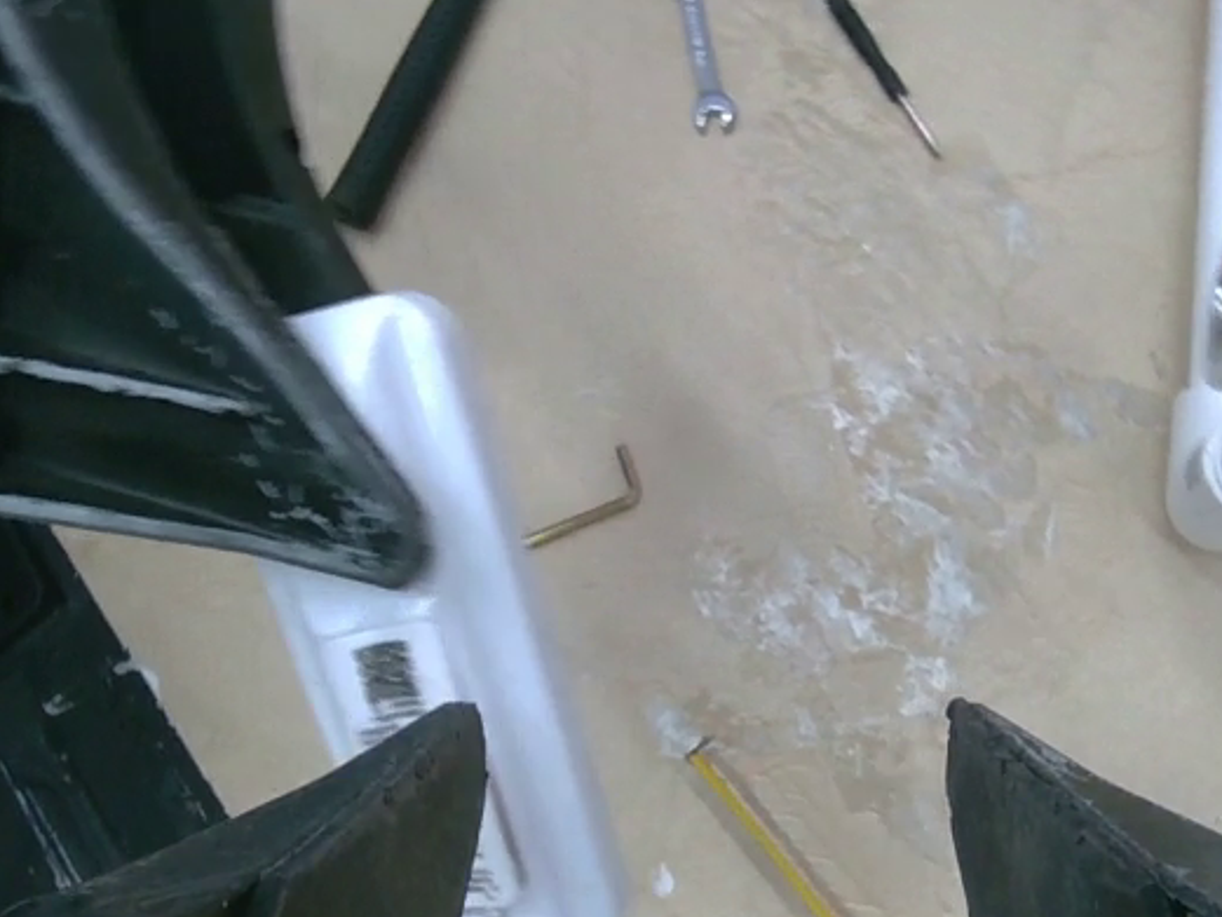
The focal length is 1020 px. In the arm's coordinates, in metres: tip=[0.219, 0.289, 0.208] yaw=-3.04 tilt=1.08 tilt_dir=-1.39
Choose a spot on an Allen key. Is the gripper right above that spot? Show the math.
Allen key: at (615, 505)
Going straight down, the gripper lands at: (810, 778)
Offset right in the image ~ -0.065 m
Offset up in the image ~ 0.093 m
Image right, in the arm's axes = (cos(yaw), sin(yaw)) = (cos(-3.04), sin(-3.04)) = (-0.995, -0.101)
Image up, in the arm's axes = (-sin(yaw), cos(yaw)) = (0.101, -0.995)
Move = offset right * image right + offset up * image up = -0.065 * (-0.995, -0.101) + 0.093 * (0.101, -0.995) = (0.074, -0.086) m
Target = tip + move = (0.219, 0.289) + (0.074, -0.086) = (0.293, 0.203) m
Distance to move = sqrt(0.074**2 + (-0.086)**2) = 0.113 m
Lined up (within 0.02 m)? 0.113 >= 0.02, so no
